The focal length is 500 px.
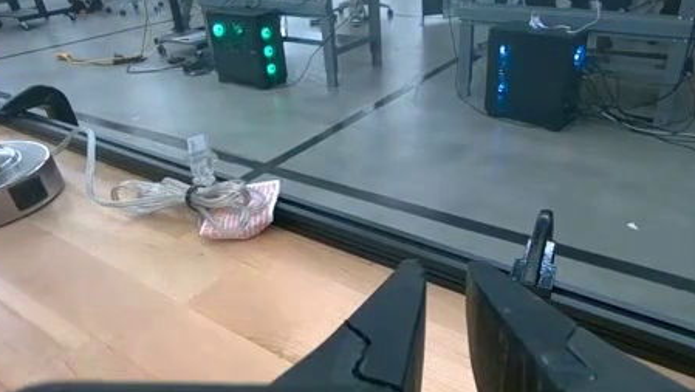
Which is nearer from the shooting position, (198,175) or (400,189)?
(198,175)

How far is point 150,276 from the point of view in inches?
14.91

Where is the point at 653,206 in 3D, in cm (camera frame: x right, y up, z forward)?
(109.7, -3.7, 169.3)

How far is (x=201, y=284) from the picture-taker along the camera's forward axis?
366 mm

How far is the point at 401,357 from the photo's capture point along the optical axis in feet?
0.214

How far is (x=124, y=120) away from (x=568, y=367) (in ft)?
9.962

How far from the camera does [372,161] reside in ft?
7.143

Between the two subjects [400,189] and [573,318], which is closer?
[573,318]

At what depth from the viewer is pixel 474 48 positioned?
305.8 centimetres

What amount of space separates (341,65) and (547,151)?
1748 millimetres

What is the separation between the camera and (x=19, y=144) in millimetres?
531

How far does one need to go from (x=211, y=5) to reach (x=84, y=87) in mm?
951

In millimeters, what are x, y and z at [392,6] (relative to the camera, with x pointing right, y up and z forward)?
(404, 1650, 4441)

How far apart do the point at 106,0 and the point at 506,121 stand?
3.842 meters

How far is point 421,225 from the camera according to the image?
1723mm

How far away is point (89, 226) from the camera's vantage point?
449mm

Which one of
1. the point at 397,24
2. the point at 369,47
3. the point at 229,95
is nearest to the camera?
the point at 229,95
